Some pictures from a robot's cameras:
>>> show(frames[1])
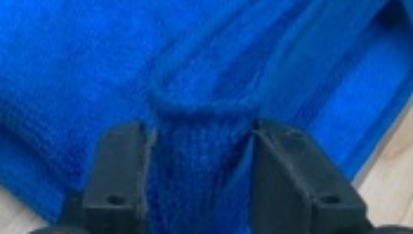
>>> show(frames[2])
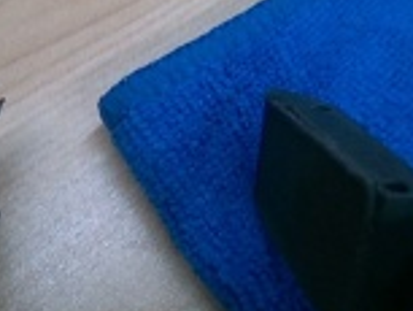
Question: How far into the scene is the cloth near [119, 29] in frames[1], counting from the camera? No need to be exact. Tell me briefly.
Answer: Roughly 154 mm from the viewpoint.

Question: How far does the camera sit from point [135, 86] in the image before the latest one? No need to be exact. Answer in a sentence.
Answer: That's 141 mm.

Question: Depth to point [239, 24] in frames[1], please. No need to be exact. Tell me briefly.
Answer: Roughly 144 mm.

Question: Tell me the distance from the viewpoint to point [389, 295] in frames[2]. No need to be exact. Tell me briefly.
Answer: 78 mm from the camera.

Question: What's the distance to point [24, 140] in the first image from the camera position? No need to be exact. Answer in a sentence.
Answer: I'd estimate 141 mm.

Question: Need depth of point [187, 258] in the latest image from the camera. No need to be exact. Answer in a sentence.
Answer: I'd say 103 mm.

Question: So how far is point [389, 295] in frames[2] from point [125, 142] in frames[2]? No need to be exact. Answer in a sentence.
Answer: They're about 45 mm apart.

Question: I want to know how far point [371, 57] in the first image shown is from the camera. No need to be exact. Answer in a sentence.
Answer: That's 193 mm.

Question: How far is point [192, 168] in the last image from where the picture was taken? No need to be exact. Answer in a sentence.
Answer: That's 98 mm.

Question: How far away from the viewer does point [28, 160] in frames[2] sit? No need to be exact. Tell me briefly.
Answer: Approximately 110 mm.

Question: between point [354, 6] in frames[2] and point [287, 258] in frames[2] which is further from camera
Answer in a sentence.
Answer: My answer is point [354, 6] in frames[2].

